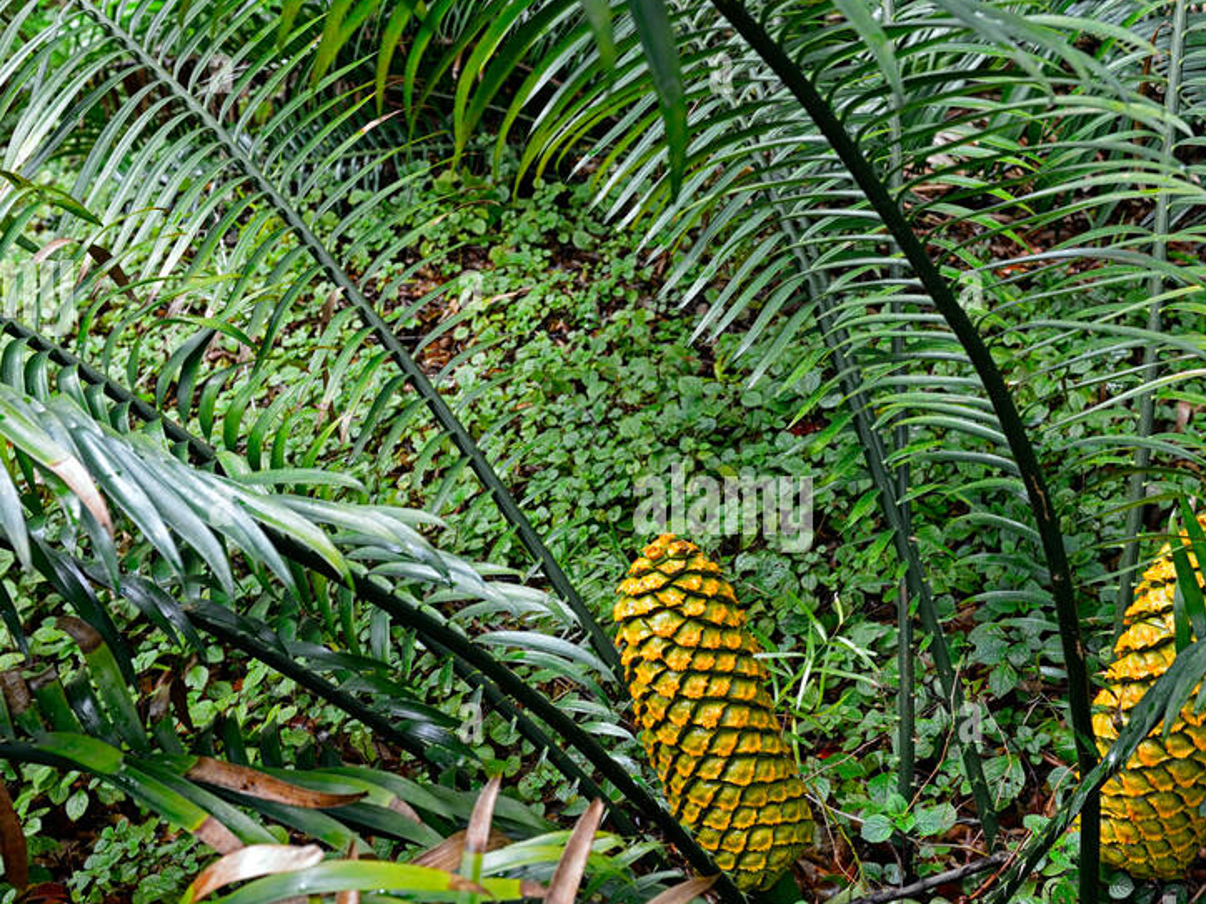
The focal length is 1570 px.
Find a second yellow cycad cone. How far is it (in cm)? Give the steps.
Location: (1195, 738)
Endpoints: (1145, 871), (1205, 515)
Span in pixels = sqrt((1205 - 1145)^2 + (871 - 515)^2) = 361 px
Physical span: about 33.1 cm
Distance = focal length * physical span / span in pixels = 1570 * 33.1 / 361 = 144.0 cm
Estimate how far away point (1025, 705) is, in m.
1.780
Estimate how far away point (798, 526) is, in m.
2.032
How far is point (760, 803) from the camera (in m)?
1.477
